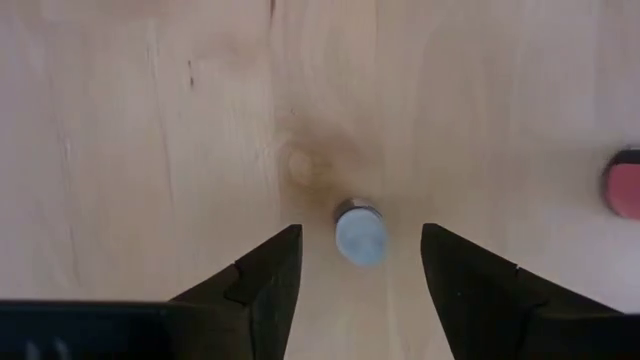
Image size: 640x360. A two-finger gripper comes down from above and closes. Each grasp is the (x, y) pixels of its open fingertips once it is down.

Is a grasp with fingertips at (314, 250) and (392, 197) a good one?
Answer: Yes

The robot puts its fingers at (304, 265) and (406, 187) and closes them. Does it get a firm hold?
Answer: Yes

